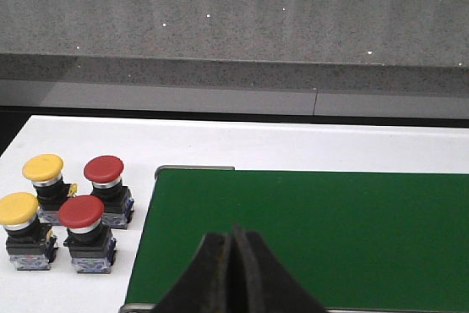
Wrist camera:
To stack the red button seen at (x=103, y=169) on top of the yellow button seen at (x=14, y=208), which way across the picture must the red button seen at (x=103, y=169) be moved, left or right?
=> left
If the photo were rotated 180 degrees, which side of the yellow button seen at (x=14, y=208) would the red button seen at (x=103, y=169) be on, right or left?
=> left
